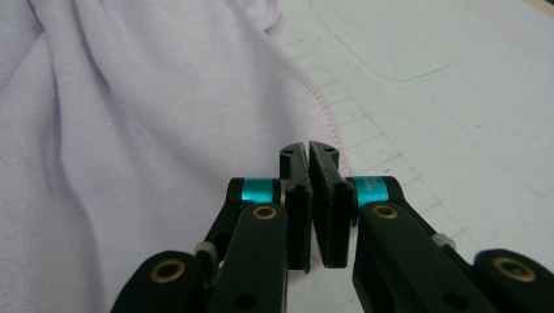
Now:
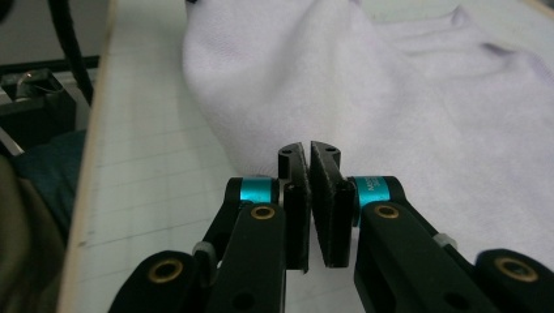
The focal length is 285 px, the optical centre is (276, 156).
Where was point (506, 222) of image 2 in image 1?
[361, 84]
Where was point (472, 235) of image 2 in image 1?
[334, 96]
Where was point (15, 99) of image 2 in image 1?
out of view
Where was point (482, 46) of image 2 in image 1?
out of view
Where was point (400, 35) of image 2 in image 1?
out of view
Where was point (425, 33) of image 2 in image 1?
out of view
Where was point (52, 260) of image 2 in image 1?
out of view
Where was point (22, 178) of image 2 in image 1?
out of view
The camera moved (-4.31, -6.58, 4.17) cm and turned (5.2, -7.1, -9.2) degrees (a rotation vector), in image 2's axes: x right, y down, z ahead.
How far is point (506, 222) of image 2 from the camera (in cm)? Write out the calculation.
Same point in image 1: (361, 84)
Lens distortion: small
With the camera's turn undone = (361, 84) rotated by (-5.2, 7.1, 9.2) degrees = (408, 126)
Shift in x = 408 - 506 = -98 px
Pixels from centre = 408 - 276 = 132 px
Depth = (focal length · move right - pixels from centre · move ahead) / shift = (285 · (-4.31) - 132 · 4.17) / (-98) = (-1228.35 - 550.44) / (-98) = -1778.79 / (-98) = 18.2 cm
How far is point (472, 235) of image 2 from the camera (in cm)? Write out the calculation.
Same point in image 1: (334, 96)
Lens distortion: small
With the camera's turn undone = (334, 96) rotated by (-5.2, 7.1, 9.2) degrees = (378, 134)
Shift in y = 134 - 235 = -101 px
Pixels from centre = 134 - 156 = -22 px
Depth = (focal length · move down - pixels from centre · move ahead) / shift = (285 · (-6.58) - (-22) · 4.17) / (-101) = (-1875.3 - (-91.74)) / (-101) = -1783.56 / (-101) = 17.7 cm
